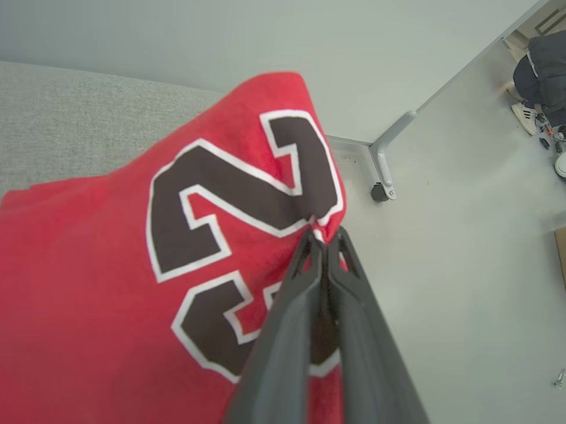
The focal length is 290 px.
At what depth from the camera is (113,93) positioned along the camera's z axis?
0.27 metres

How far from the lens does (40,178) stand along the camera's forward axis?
20.9 centimetres

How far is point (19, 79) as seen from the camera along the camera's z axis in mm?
238

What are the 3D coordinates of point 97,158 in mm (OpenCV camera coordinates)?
(-141, -41, 234)

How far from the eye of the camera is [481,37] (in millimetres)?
598

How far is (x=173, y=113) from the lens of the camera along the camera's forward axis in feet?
0.94

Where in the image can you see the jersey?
(84, 282)

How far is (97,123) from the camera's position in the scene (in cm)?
24.8

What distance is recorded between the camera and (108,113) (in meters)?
0.26

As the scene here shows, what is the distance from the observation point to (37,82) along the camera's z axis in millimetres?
242

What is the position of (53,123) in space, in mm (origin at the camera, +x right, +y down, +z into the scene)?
(-174, -68, 232)
